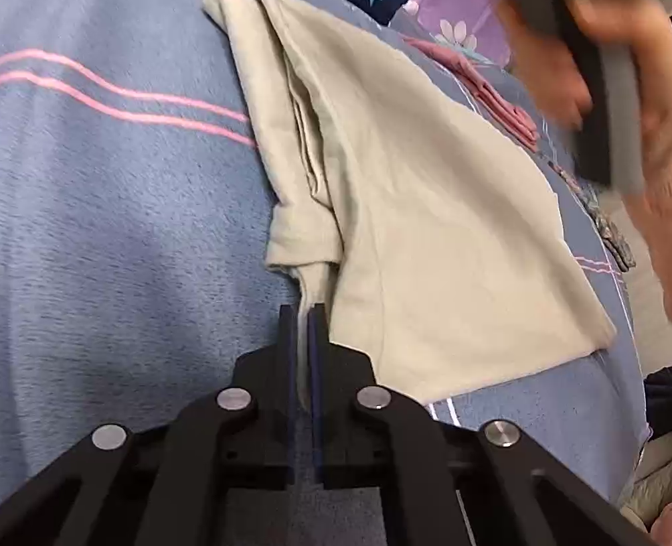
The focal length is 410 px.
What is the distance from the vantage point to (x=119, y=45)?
14.2 centimetres

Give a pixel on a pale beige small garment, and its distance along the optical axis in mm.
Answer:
(418, 205), 204 mm

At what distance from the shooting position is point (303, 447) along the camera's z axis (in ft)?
0.366

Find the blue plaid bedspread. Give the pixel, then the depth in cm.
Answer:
[10,191], 9.0 cm

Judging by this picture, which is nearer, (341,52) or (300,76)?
(300,76)

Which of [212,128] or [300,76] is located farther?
[300,76]

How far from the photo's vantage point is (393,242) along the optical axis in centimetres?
17.6

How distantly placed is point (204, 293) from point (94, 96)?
0.278 feet

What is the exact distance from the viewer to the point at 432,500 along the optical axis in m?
0.058

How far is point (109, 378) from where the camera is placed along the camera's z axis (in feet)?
0.295

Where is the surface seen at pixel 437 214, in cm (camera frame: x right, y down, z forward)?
(5.4, -3.0, 21.2)

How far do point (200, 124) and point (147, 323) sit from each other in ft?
0.284

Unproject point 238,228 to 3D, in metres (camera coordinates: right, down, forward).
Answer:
(-0.034, -0.015, 0.139)

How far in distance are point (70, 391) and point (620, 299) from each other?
0.732 m

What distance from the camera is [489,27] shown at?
1224mm

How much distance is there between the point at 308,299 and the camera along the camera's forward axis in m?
0.139

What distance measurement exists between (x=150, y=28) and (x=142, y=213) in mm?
112

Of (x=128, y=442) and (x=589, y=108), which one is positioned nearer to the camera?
(x=128, y=442)

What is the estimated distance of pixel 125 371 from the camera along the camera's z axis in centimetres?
9.4
